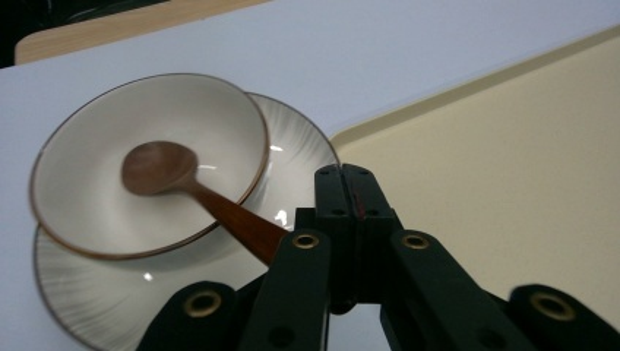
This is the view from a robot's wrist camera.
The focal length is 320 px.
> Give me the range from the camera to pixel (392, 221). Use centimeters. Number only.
7.8
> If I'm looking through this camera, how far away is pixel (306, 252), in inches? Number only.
2.7
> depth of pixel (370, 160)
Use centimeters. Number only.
28.0
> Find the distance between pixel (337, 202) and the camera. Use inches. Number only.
3.4
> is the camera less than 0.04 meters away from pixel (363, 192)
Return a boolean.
False
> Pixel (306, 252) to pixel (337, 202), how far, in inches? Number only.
0.8
